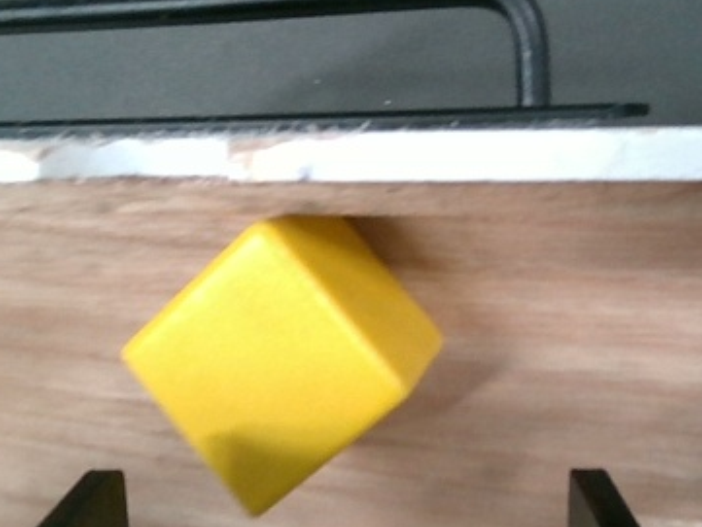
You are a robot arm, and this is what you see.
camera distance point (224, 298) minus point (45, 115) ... -18.5 cm.
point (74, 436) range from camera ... 23.3 cm.
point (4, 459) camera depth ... 24.1 cm.
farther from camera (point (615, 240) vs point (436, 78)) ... Point (436, 78).
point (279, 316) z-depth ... 15.7 cm.
